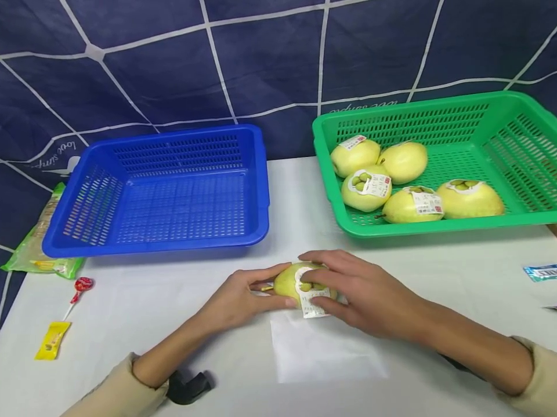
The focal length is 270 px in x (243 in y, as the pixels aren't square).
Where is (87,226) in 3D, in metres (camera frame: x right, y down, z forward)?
(-0.339, 0.036, 0.439)

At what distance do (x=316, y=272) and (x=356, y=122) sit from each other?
0.331 m

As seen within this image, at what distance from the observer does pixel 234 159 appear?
53.9cm

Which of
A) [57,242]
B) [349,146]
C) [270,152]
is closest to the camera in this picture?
[57,242]

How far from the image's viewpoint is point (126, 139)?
1.609 feet

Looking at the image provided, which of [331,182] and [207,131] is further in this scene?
[207,131]

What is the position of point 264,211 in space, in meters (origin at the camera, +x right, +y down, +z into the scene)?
(-0.021, 0.005, 0.385)

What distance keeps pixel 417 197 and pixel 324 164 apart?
0.461 feet

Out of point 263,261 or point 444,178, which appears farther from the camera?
point 444,178

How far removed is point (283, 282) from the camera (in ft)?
1.214

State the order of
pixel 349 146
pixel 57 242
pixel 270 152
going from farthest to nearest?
pixel 270 152 → pixel 349 146 → pixel 57 242

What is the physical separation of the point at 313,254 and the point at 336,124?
28.9cm

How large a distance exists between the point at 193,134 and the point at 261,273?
1.051 feet

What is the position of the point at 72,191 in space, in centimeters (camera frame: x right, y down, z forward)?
(-35.4, -3.3, 42.2)

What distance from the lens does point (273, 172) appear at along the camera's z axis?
22.35 inches

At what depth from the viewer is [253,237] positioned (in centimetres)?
35.6

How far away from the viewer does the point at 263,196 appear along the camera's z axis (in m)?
0.399

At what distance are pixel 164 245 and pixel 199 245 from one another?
5.0 cm

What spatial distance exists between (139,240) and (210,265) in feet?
0.507

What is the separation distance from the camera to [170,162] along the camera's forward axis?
0.543 metres

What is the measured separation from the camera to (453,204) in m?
0.429

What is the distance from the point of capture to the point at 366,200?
44.5 cm

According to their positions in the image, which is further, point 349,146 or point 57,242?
point 349,146
